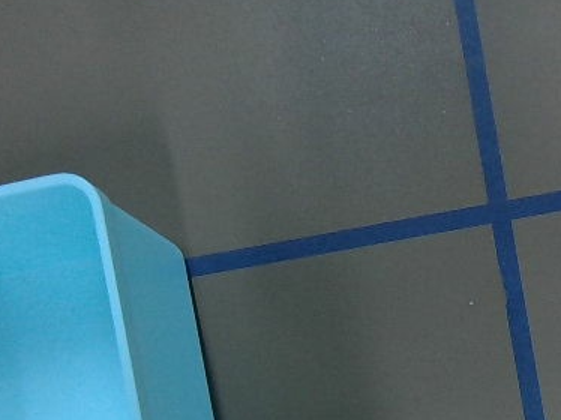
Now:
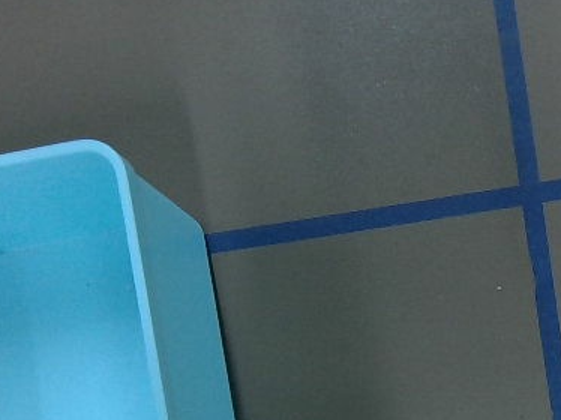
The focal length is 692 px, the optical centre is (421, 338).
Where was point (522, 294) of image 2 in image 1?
[494, 309]
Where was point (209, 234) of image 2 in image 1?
[189, 258]
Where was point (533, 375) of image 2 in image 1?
[506, 387]
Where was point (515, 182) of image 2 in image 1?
[483, 200]
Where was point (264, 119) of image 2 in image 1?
[240, 145]
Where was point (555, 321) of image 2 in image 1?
[527, 334]
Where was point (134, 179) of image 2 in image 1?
[109, 209]
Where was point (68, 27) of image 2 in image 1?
[50, 62]
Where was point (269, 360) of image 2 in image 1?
[249, 379]
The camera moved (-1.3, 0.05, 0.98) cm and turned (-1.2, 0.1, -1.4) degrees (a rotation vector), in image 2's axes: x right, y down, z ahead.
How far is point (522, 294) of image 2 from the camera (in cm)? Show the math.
Match in image 1: (494, 309)
Lens distortion: small
Without the rotation = (494, 309) rotated by (1.2, -0.1, 1.4) degrees = (494, 296)
Disparity in x = 494 - 522 = -28 px
Pixels from centre = 494 - 421 = 73 px
Depth = (focal length * move right - pixels from centre * move ahead) / disparity = (692 * (-1.3) - 73 * 0.98) / (-28) = (-899.6 - 71.54) / (-28) = -971.14 / (-28) = 34.7 cm
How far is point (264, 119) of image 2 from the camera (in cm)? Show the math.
Match in image 1: (240, 145)
Lens distortion: small
Without the rotation = (240, 145) rotated by (1.2, -0.1, 1.4) degrees = (243, 125)
Disparity in x = 243 - 264 = -21 px
Pixels from centre = 243 - 421 = -178 px
Depth = (focal length * move right - pixels from centre * move ahead) / disparity = (692 * (-1.3) - (-178) * 0.98) / (-21) = (-899.6 - (-174.44)) / (-21) = -725.16 / (-21) = 34.5 cm
